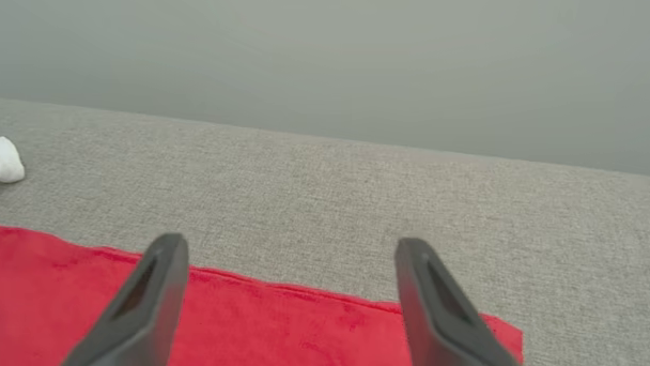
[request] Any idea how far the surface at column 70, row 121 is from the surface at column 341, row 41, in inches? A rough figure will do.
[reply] roughly 11 in
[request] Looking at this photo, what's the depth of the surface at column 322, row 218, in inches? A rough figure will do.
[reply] roughly 12 in
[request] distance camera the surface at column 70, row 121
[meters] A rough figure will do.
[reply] roughly 0.38 m
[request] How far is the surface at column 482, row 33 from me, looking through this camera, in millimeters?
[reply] roughly 507 mm
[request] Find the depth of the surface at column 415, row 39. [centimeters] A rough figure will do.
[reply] roughly 52 cm
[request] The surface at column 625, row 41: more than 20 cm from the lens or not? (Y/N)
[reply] Y
